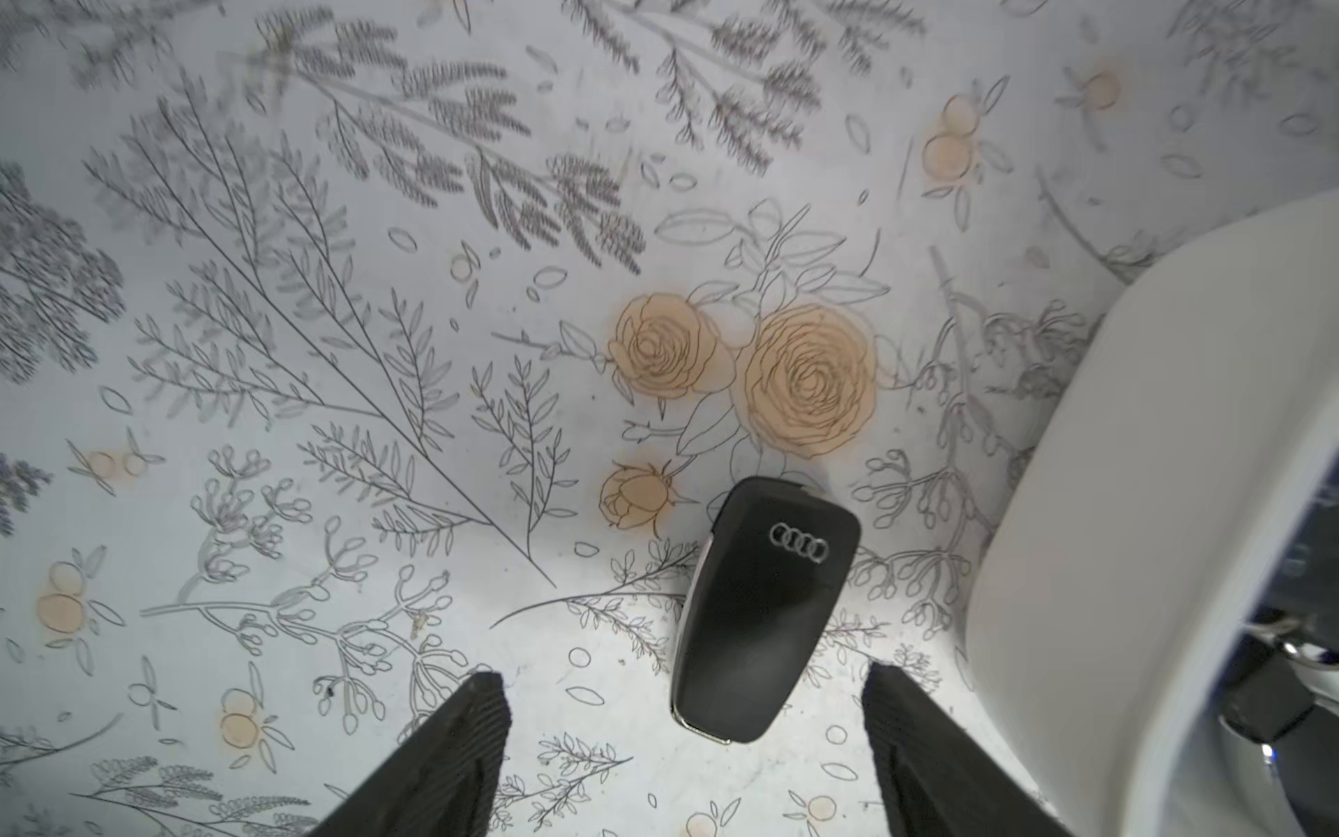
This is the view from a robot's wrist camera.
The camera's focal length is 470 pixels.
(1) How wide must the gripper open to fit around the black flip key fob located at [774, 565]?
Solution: I'd estimate 3.4 centimetres.
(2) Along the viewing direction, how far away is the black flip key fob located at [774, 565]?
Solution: Roughly 11.4 centimetres.
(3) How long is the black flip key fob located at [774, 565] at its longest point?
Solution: Around 6.5 centimetres long.
